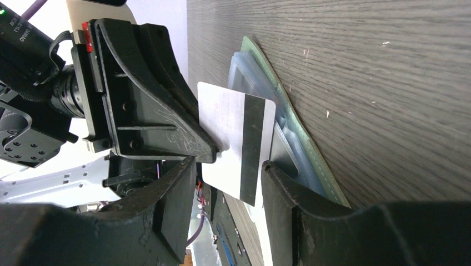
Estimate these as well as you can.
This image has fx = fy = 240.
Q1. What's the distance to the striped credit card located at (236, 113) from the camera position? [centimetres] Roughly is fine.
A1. 15

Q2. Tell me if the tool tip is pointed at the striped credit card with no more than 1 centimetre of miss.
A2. No

